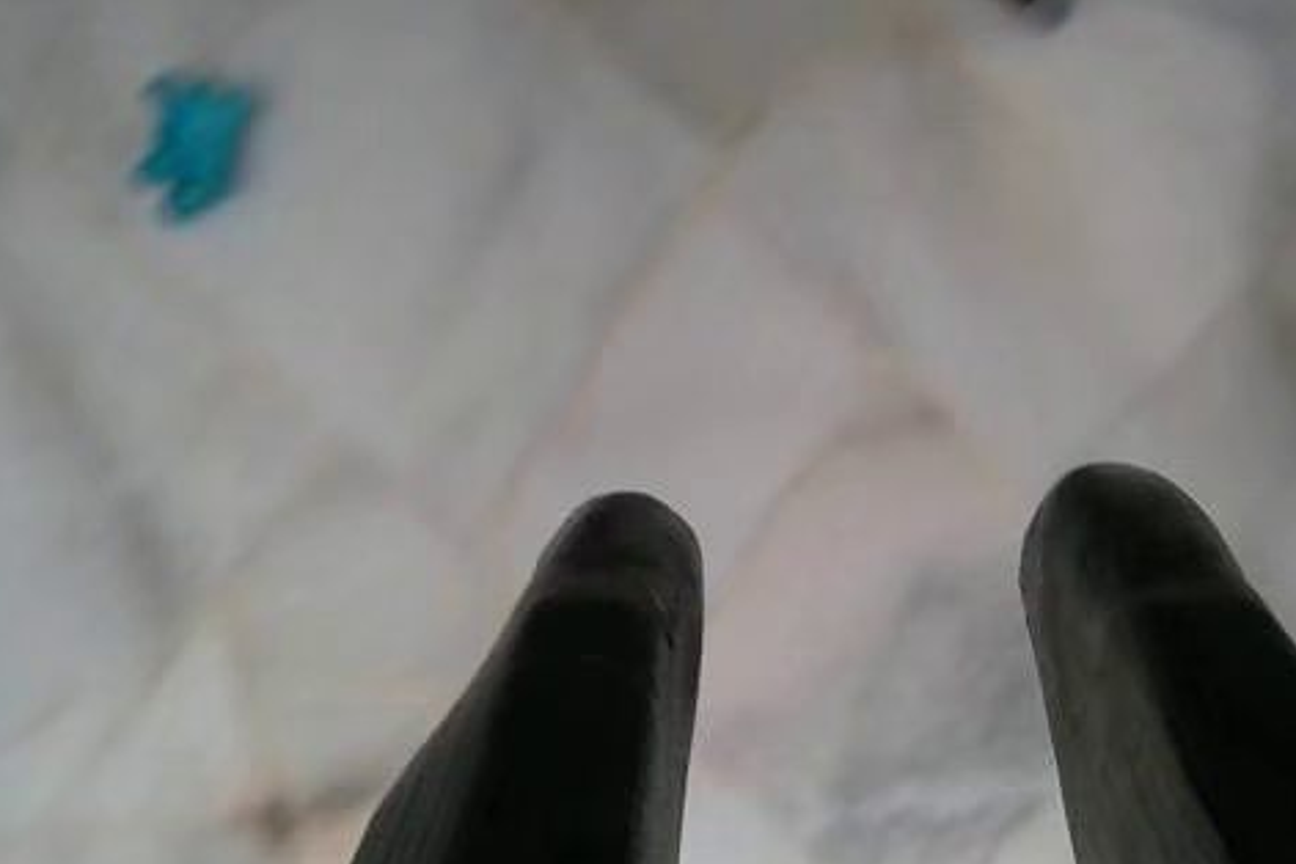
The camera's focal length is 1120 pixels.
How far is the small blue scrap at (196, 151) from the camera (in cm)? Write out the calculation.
Real size: about 10.5 cm
Opposite edges: (188, 218), (206, 76)
Size in pixels = sqrt((206 - 188)^2 + (218 - 76)^2) = 143 px
Distance = focal length * real size / size in pixels = 1120 * 10.5 / 143 = 82.2 cm
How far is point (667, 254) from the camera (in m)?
0.708
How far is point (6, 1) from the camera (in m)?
0.834
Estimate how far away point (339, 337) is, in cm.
77.4
